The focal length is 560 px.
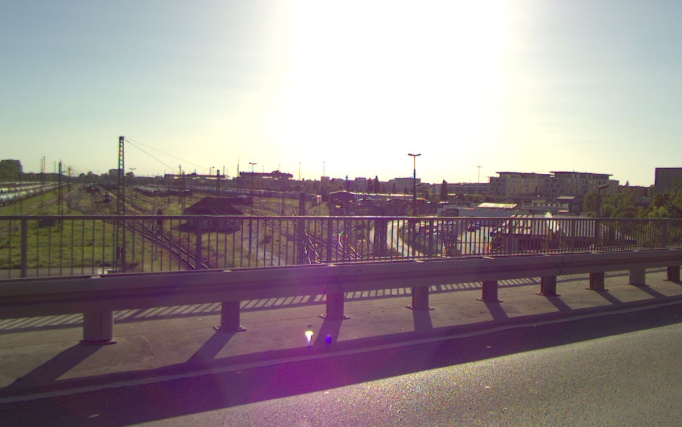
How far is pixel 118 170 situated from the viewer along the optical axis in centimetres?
5789

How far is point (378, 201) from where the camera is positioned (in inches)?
1087

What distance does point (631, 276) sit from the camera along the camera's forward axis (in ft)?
34.0

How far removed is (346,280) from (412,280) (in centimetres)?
103

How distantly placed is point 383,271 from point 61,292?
3545 mm

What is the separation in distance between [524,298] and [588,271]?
2.21 m

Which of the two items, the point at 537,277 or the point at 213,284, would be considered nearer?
the point at 213,284

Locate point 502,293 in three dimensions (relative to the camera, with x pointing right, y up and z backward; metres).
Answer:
(2.44, -1.16, -8.45)

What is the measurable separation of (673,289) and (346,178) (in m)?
60.3

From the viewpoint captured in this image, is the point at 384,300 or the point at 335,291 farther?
the point at 384,300

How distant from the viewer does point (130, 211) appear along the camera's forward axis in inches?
320

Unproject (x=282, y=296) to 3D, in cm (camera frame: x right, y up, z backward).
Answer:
(-78, -107, -753)

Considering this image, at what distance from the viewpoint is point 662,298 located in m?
9.09

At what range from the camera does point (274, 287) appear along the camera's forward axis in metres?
6.13

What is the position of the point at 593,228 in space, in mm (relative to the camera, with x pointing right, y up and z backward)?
(6551, -370, -14400)

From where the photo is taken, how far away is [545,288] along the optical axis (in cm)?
889

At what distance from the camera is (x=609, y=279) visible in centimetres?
1013

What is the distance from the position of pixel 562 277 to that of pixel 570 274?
0.43 metres

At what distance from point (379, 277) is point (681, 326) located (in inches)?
155

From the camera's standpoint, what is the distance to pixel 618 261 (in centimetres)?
954

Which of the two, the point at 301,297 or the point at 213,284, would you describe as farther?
the point at 301,297

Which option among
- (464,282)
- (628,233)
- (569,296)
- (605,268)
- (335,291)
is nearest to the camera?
(335,291)

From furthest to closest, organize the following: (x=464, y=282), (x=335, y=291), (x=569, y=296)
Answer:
(x=464, y=282), (x=569, y=296), (x=335, y=291)
